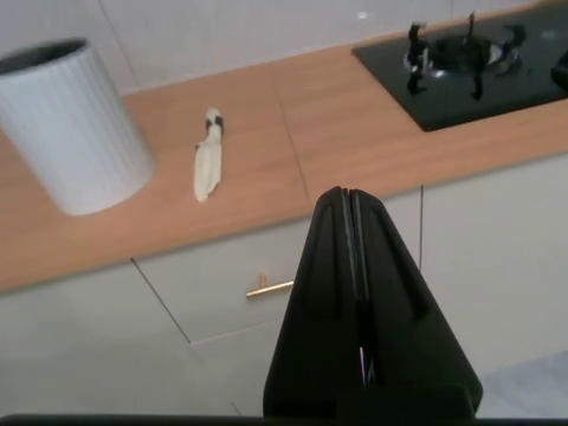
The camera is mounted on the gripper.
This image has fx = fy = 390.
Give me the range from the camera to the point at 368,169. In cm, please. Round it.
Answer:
48 centimeters.
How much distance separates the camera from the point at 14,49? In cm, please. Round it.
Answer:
About 84 centimeters from the camera.
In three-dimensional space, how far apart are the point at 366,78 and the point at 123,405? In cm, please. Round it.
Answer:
Close to 73 centimeters.
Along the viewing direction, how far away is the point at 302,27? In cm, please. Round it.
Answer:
It's 86 centimeters away.
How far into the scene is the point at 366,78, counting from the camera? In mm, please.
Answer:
The depth is 704 millimeters.
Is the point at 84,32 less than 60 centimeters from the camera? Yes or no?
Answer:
No.
